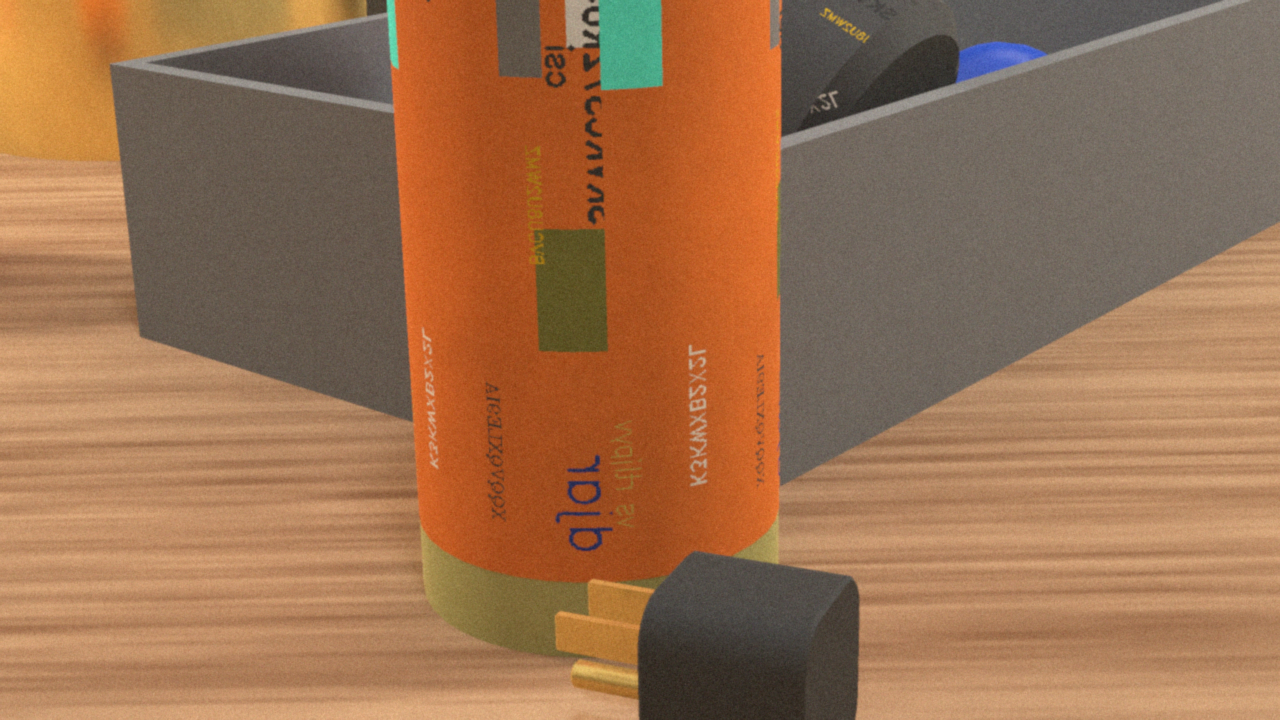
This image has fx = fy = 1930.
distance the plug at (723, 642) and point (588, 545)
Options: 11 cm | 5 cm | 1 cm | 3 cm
5 cm
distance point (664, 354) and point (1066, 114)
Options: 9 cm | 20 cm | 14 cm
20 cm
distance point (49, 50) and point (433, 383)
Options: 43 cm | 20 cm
43 cm
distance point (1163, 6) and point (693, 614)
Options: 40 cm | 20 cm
40 cm
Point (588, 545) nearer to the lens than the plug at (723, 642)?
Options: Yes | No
No
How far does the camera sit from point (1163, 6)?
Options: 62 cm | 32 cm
62 cm
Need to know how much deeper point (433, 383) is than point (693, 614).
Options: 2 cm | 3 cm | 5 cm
5 cm
